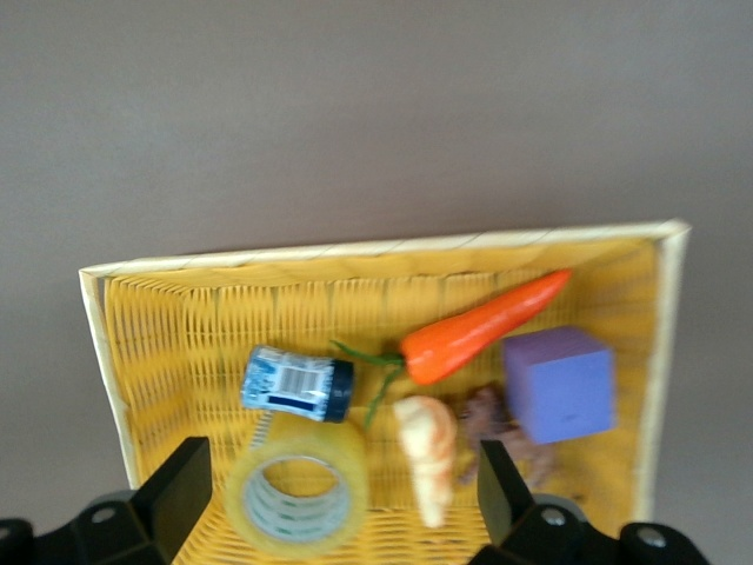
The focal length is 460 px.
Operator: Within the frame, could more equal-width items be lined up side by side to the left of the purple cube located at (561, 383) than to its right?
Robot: yes
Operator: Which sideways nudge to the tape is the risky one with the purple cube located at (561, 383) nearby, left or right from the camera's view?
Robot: right
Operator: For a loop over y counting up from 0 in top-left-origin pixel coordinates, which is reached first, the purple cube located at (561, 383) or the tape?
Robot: the purple cube
